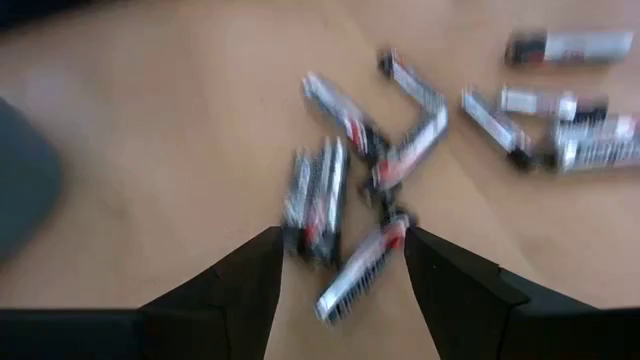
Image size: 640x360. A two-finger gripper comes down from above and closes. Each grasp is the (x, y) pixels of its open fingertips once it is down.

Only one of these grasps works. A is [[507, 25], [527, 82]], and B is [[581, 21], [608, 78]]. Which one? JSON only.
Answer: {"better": "A", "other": "slips"}

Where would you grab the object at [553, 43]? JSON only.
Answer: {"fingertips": [[539, 30], [559, 77]]}

